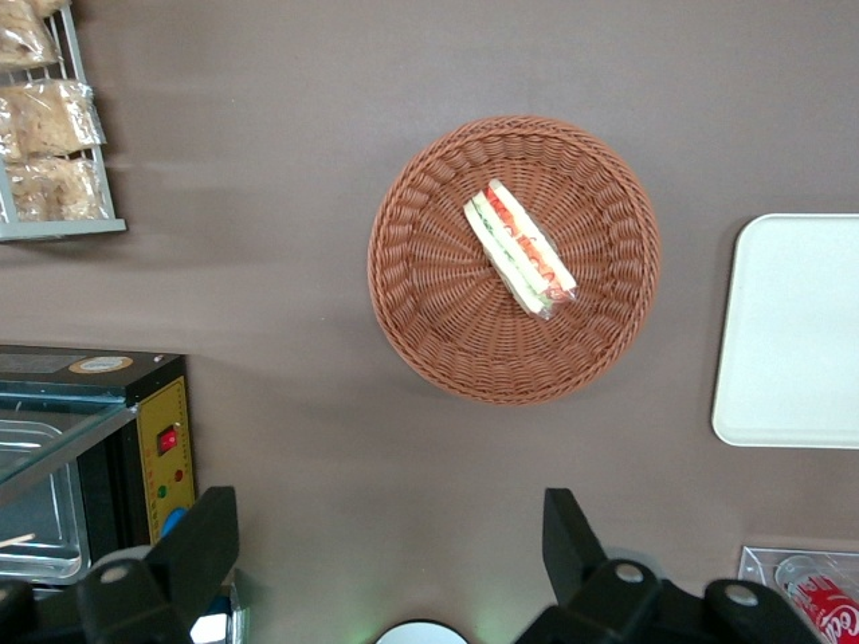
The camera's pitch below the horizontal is 76 deg.
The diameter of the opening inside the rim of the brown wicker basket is 27.5 cm.
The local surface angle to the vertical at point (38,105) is 83 deg.
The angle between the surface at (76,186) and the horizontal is 12 deg.
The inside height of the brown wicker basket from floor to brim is 4.5 cm.
